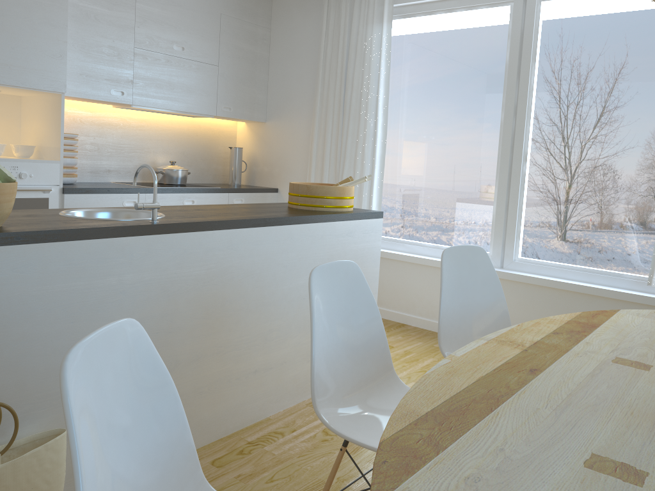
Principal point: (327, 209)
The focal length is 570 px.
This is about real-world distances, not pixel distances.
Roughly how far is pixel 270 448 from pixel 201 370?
448 millimetres

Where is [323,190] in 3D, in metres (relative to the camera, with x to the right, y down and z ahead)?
(-0.02, -0.11, 3.07)

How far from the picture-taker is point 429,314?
4277 mm

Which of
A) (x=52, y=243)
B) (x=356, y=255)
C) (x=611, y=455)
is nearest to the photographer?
(x=611, y=455)

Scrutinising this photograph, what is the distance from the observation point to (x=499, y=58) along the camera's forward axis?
13.1 ft

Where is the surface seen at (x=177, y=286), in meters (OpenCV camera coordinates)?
(-0.58, 0.30, 2.18)

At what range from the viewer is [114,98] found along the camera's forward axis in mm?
4057

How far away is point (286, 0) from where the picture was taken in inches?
200

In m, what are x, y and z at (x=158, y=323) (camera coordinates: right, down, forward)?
(-0.63, 0.43, 2.13)

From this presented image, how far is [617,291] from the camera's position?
3.43 m

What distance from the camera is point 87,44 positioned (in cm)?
386

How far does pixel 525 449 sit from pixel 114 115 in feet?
13.8

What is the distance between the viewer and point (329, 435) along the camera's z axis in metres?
2.53

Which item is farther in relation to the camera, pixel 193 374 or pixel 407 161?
pixel 407 161

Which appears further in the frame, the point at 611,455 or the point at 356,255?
the point at 356,255

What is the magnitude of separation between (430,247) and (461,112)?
104 cm

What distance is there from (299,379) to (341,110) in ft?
8.08

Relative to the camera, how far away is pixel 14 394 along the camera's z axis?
1.73m

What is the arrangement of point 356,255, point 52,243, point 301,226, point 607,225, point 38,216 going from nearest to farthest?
point 52,243
point 38,216
point 301,226
point 356,255
point 607,225

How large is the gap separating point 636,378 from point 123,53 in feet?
12.5

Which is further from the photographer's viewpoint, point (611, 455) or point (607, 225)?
point (607, 225)

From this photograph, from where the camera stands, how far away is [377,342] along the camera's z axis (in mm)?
1899

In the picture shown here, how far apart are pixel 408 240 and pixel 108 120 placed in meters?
2.55
